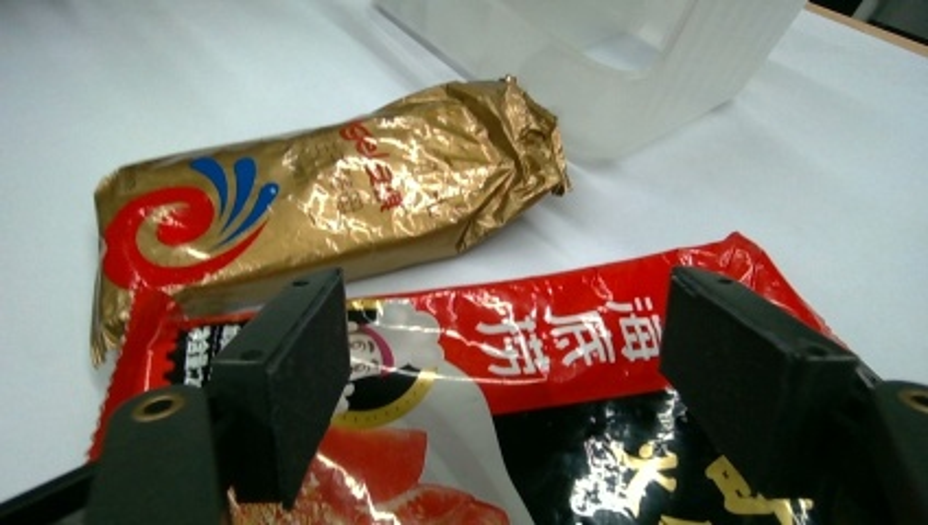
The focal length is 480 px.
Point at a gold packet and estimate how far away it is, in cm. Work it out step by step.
Pixel: (368, 195)
Edge pixels: (100, 267), (557, 130)
Size in the image = √((557 − 100)² + (267 − 130)²) = 477 px
Physical size ≈ 17.2 cm
Distance = focal length × physical size ÷ size in the image = 480 × 17.2 ÷ 477 = 17.3 cm
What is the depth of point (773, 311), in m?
0.075
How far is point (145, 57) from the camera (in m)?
0.265
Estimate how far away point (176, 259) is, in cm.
15.3
